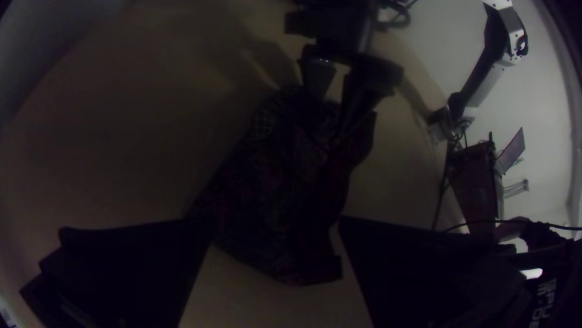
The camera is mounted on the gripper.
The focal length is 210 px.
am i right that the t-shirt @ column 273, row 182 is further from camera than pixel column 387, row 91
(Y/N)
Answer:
Y.
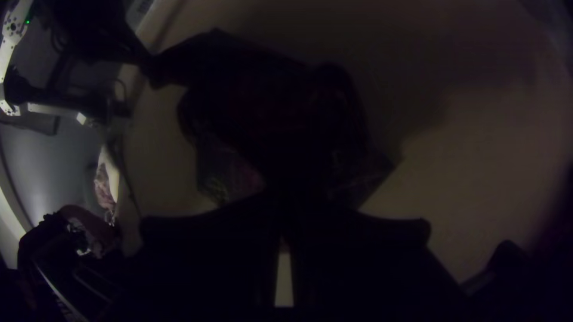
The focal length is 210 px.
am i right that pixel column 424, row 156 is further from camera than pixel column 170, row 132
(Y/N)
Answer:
N.
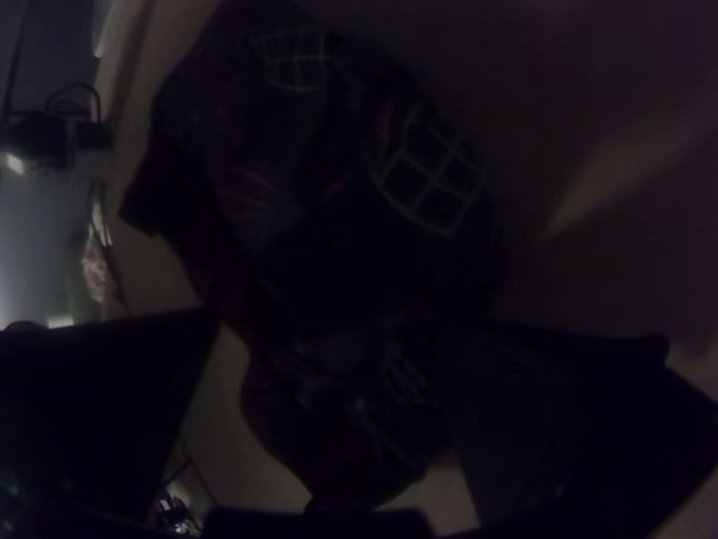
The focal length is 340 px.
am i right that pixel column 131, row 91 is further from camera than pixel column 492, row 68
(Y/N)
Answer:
Y.
